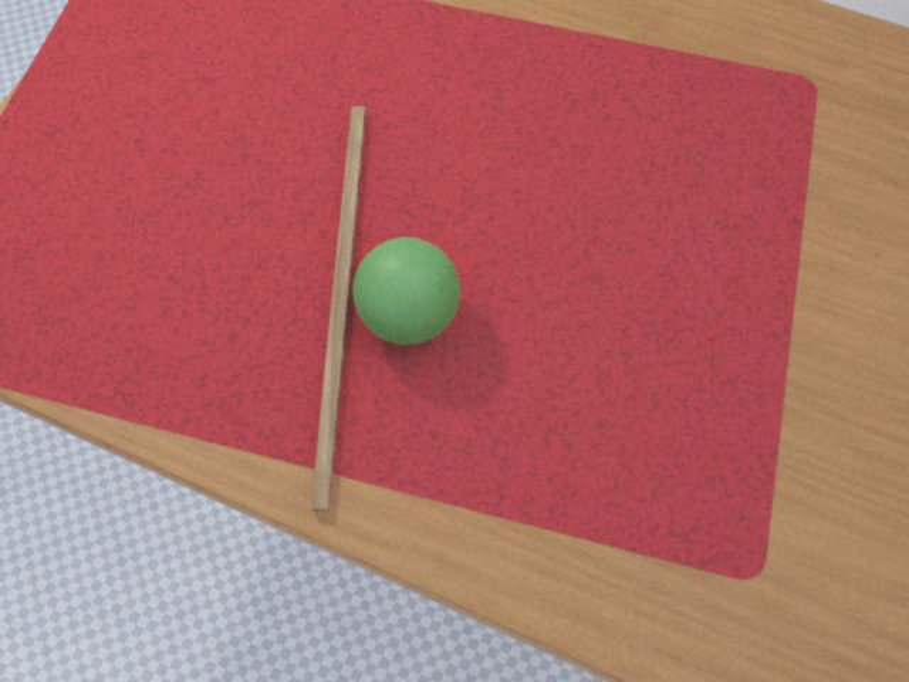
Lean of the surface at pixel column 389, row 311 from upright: 38°
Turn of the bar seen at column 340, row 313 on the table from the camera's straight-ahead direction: 2°
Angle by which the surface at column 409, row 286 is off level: 23°
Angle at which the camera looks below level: 66°
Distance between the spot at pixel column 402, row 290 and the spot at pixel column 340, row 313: 3 inches
